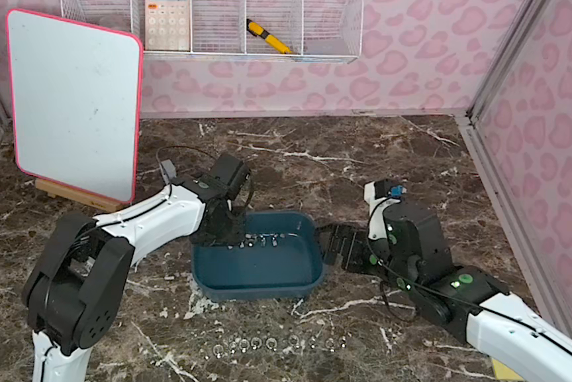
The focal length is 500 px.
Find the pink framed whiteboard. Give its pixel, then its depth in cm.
(82, 96), 139.9 cm
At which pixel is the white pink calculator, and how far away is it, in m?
(168, 6), 0.964 m
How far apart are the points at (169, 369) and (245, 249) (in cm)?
27.0
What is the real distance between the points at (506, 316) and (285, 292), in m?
0.438
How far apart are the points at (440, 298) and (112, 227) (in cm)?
39.5
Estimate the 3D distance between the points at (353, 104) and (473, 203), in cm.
36.4
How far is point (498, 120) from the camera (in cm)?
120.5
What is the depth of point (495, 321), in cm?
53.7
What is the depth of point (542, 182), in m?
1.046
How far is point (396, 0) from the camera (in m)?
1.040
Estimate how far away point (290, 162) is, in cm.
114.0
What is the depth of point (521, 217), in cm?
109.2
